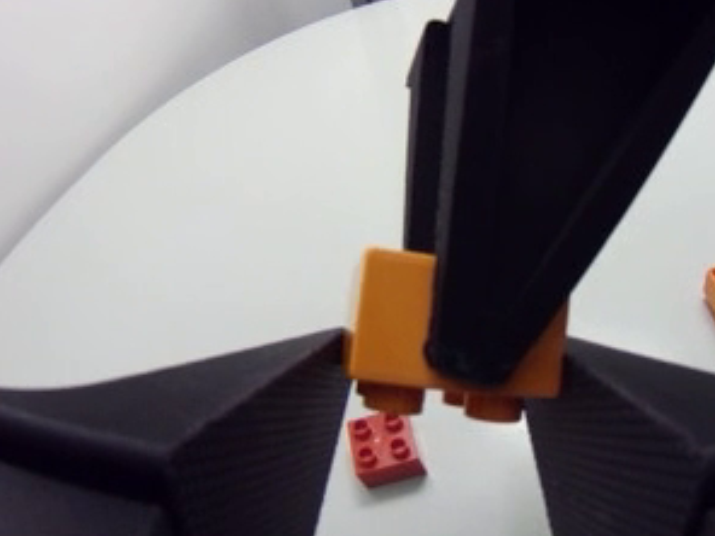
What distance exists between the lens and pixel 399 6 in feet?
2.44

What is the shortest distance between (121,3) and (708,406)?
0.80 metres

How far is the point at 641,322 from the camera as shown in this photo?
0.903ft

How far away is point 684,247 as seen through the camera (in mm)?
298

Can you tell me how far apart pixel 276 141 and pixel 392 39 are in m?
0.23

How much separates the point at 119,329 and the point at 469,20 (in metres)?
0.40

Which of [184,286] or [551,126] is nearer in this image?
[551,126]

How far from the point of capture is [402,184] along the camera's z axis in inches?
16.85

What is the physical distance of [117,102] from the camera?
684 mm

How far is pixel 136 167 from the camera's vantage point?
59.3cm

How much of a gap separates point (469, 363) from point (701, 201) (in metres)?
0.33

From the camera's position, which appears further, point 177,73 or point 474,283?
point 177,73

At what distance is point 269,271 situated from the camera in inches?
15.74

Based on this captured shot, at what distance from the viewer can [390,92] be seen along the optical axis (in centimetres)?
54.7

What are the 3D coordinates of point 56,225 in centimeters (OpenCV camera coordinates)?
(-34.5, -3.6, 55.9)

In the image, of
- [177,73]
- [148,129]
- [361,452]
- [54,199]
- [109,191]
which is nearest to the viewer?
[361,452]

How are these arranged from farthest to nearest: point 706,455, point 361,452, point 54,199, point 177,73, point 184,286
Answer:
point 177,73 → point 54,199 → point 184,286 → point 361,452 → point 706,455

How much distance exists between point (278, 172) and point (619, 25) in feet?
1.46

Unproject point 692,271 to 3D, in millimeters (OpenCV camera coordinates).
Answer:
(198, 7, 285)

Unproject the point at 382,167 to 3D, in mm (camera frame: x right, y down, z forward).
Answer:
(21, -83, 451)

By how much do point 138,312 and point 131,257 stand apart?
0.08 metres

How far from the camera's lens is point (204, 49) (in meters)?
0.81
